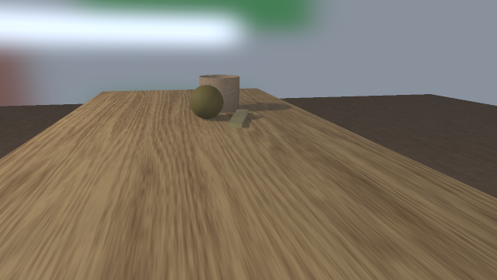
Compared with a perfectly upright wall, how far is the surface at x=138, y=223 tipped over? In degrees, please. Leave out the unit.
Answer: 90
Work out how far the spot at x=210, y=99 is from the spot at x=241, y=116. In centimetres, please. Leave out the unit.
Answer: 7.0
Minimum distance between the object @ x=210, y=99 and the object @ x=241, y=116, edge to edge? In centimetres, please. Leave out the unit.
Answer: 2.5
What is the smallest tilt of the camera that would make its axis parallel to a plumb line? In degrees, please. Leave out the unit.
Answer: 75
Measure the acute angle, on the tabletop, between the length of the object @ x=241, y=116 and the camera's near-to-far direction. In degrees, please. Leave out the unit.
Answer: 5
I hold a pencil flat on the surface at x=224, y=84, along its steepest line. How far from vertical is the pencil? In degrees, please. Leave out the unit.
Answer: 1
